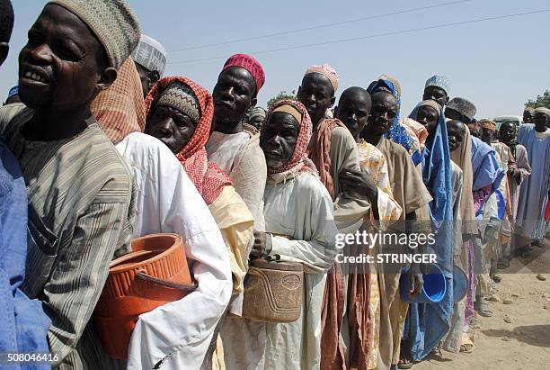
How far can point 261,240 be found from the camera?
260 centimetres

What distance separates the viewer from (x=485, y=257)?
7.47 meters

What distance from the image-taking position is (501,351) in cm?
571

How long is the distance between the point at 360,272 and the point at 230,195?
1948 millimetres

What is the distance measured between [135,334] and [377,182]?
2.83 metres

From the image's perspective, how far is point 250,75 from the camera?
310 cm

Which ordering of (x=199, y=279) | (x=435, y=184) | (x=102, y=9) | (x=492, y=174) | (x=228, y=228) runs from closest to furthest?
1. (x=102, y=9)
2. (x=199, y=279)
3. (x=228, y=228)
4. (x=435, y=184)
5. (x=492, y=174)

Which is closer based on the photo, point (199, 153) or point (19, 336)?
point (19, 336)

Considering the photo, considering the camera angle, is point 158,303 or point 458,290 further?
point 458,290

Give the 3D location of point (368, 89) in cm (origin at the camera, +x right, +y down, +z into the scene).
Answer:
(87, -88, 466)

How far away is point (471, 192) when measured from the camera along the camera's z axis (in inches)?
221

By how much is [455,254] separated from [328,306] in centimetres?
236

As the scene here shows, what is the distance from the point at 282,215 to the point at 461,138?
3396 millimetres

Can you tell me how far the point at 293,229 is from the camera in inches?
119

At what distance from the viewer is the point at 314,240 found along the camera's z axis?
3.00m

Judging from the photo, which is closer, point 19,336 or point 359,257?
point 19,336

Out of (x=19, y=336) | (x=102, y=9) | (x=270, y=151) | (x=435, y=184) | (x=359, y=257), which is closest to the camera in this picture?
(x=19, y=336)

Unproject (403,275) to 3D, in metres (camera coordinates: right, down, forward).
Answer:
(1.13, 0.79, 4.43)

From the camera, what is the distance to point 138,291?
1399 millimetres

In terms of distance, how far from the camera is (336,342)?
11.5 ft

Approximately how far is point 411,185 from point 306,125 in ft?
5.15

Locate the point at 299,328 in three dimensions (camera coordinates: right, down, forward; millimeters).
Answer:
(149, 864, 3055)

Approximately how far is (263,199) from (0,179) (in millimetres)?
1975
